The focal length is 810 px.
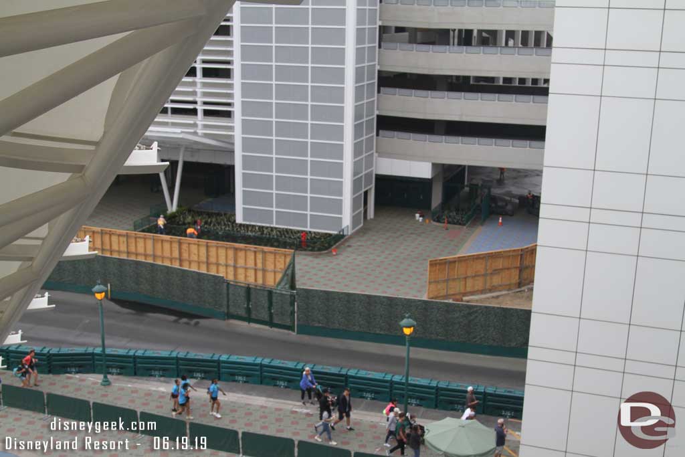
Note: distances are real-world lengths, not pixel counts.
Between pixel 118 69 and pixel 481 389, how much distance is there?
22.5 m

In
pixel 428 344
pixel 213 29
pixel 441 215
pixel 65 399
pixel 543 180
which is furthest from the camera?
pixel 441 215

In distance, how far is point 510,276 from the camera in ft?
113

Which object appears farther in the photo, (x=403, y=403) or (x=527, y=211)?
(x=527, y=211)

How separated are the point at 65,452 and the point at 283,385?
282 inches

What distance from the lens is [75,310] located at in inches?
1325

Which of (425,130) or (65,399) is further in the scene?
(425,130)

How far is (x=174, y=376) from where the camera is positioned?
89.4ft

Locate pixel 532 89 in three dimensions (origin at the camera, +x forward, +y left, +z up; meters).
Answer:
(52.16, -12.22, 8.92)

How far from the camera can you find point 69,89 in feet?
11.4

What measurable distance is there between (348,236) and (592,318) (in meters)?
26.0

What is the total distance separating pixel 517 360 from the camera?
2908cm

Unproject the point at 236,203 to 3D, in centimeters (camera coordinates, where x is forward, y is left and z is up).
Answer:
(4447, 582, 140)

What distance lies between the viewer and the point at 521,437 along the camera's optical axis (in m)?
18.9

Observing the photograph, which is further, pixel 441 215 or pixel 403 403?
pixel 441 215

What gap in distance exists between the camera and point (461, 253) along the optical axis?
39844 millimetres

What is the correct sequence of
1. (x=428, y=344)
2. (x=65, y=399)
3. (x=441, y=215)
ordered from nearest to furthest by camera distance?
1. (x=65, y=399)
2. (x=428, y=344)
3. (x=441, y=215)

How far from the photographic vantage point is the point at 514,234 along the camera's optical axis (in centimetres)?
4378

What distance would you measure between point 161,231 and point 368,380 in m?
19.4

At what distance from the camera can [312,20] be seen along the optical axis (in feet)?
135

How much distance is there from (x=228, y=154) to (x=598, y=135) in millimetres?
32807

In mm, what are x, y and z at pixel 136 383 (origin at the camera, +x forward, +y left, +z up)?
(26812, 6812, -5117)

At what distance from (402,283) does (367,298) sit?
241 inches
